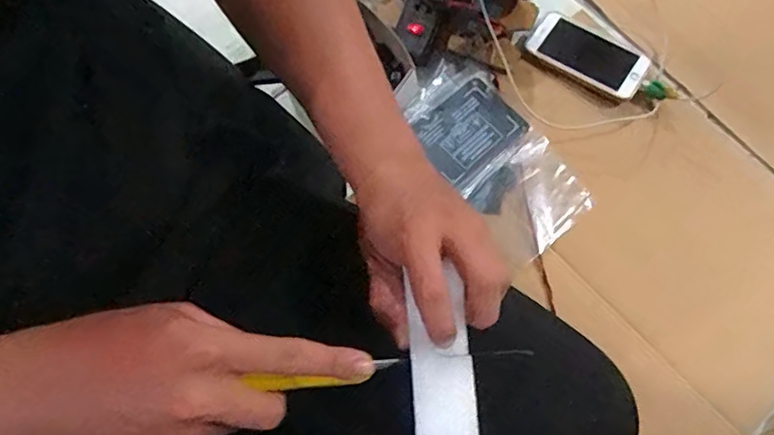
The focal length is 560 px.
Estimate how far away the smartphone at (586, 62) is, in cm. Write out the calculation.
Edge pixels: (532, 30), (641, 84)
Real size parallel to the image plane ~ 16.5 cm
Size in the image = sqrt((641 - 532)**2 + (84 - 30)**2) = 122 px
Depth = focal length * real size / size in the image = 560 * 16.5 / 122 = 75.7 cm
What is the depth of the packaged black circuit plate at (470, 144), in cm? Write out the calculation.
Edge pixels: (500, 95), (432, 163)
Real size parallel to the image plane ~ 12.3 cm
Size in the image = sqrt((500 - 432)**2 + (163 - 95)**2) = 96 px
Depth = focal length * real size / size in the image = 560 * 12.3 / 96 = 71.8 cm
